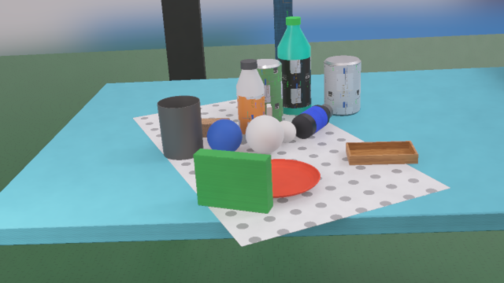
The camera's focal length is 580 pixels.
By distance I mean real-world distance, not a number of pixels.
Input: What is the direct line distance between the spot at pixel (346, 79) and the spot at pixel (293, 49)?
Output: 12.1 centimeters
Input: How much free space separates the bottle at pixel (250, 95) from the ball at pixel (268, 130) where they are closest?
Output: 1.9 centimeters
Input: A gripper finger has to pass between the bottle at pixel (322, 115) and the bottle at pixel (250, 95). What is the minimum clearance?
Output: 4.7 centimeters
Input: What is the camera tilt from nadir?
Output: 69 degrees
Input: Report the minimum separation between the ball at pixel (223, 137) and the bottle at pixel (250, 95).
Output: 2.8 centimeters
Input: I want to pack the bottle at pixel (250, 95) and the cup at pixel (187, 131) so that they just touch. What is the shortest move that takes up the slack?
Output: 7.4 centimeters
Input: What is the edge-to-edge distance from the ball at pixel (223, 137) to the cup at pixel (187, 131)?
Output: 1.0 centimeters
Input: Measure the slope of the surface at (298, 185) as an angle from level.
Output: 0 degrees
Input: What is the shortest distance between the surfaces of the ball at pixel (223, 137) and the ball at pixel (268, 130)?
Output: 0.6 centimeters
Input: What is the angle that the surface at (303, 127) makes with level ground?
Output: 90 degrees
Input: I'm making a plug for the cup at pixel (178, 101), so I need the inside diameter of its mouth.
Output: 7.2 centimeters
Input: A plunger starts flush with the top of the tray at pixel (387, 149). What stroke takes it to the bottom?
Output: 1.3 centimeters
